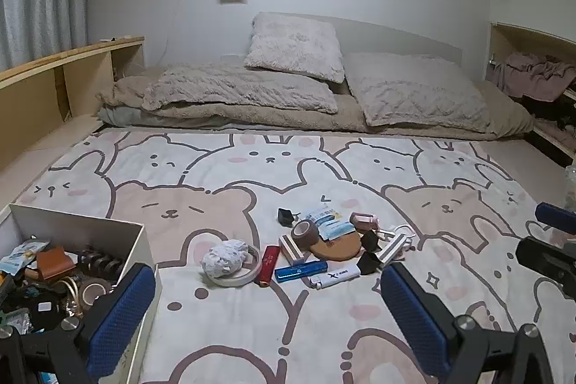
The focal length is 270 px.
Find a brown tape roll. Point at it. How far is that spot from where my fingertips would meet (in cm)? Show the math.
Where the fingertips would meet: pixel (265, 258), depth ≈ 13.1 cm
Brown tape roll: pixel (306, 235), depth ≈ 42.5 cm
Ahead = object depth − fingertip depth = 42.5 − 13.1 = 29.4 cm
Right of the fingertips ≈ 6.5 cm
Down from the fingertips ≈ 4.0 cm
Distance = √(ahead² + right² + down²) = √(29.4² + 6.5² + 4.0²) = 30.4 cm
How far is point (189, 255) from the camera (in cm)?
41.9
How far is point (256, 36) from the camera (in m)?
0.968
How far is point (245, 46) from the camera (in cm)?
114.4
